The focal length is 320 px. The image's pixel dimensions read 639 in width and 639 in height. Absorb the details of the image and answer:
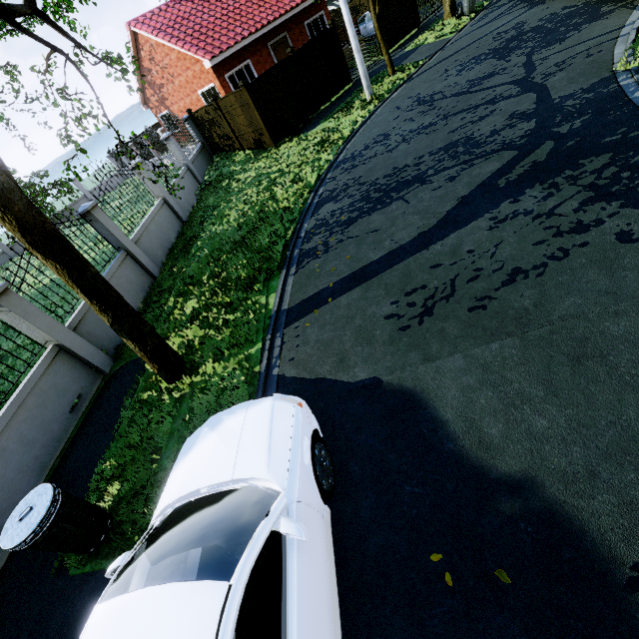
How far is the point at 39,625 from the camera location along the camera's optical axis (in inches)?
148

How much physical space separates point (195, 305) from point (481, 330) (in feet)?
20.1

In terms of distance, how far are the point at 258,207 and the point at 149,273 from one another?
3943 mm

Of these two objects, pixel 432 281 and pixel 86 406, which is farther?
pixel 86 406

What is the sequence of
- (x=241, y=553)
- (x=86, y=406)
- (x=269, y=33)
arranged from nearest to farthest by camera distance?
(x=241, y=553) → (x=86, y=406) → (x=269, y=33)

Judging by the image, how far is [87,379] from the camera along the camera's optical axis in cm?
689

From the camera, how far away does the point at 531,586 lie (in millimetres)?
2393

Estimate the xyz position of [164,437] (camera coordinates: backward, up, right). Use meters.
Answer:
(-4.99, -1.85, -2.42)

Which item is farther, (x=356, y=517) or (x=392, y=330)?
(x=392, y=330)

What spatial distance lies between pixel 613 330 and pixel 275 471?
12.2ft

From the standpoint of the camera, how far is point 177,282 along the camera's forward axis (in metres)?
9.01

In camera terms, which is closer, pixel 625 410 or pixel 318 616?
pixel 318 616

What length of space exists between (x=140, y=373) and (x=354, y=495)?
5.31 metres

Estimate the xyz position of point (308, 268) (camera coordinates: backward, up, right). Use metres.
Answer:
(-6.73, 1.08, -0.24)

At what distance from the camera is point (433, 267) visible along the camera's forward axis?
16.7 ft

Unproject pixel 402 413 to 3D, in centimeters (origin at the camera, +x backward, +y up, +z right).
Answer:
(-371, -110, 97)

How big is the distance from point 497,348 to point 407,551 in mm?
2335

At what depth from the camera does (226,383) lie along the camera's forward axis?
17.4ft

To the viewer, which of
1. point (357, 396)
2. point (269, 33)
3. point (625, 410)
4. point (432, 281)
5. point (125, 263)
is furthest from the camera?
point (269, 33)

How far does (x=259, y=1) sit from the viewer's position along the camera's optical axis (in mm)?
18516

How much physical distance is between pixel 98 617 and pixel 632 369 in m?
4.85

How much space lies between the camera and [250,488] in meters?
2.88

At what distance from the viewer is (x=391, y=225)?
21.1 feet
